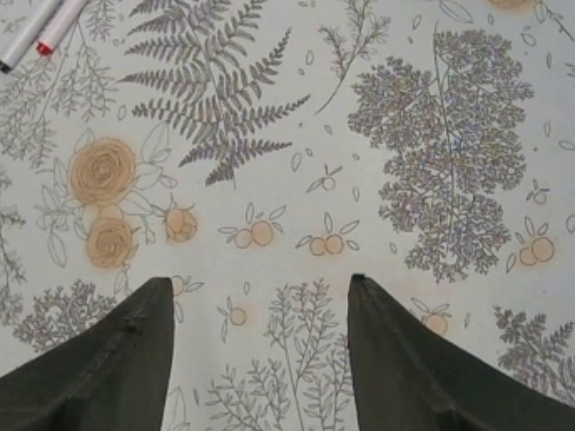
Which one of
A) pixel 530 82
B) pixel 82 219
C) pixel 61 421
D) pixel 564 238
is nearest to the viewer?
pixel 61 421

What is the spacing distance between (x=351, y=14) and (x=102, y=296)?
0.200 meters

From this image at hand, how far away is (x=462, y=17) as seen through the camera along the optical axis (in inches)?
13.50

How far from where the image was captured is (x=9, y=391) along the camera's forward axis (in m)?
0.082

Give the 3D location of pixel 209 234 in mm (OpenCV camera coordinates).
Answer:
(-40, 10, 335)

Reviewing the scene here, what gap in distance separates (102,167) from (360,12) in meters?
0.164

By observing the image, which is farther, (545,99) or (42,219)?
(42,219)

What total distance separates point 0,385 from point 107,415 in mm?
15

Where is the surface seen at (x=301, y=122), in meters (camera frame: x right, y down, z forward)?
(0.007, -0.048, 0.343)

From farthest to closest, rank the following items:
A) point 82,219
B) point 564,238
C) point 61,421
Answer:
point 82,219 > point 564,238 > point 61,421

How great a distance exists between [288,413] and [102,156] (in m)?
0.170

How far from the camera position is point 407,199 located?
321 mm

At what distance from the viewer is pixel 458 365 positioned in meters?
0.095

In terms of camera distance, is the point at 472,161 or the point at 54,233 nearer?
the point at 472,161

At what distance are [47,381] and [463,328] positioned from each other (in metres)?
0.242

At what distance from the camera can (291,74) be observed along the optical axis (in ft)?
1.153

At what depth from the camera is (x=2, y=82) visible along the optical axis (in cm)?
38.7

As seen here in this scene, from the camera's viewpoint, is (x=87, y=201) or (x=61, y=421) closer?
(x=61, y=421)

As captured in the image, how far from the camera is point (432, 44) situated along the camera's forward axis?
1.121ft

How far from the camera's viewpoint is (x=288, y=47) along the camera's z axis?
357 millimetres

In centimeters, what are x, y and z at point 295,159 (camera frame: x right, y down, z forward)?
(0.4, -2.9, 33.7)

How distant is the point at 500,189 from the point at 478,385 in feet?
0.794

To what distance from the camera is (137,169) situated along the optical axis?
35.3 centimetres
